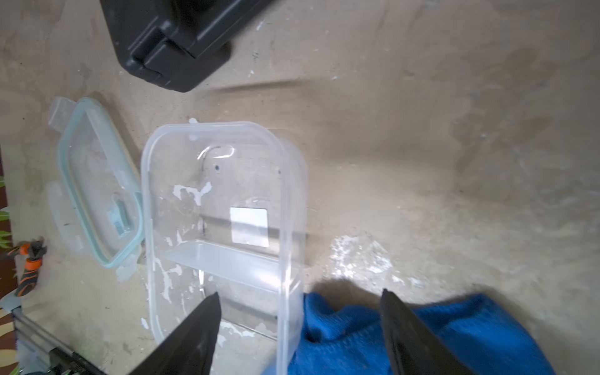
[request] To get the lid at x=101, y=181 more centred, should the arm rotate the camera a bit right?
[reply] no
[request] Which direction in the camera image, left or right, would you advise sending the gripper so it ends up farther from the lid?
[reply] right
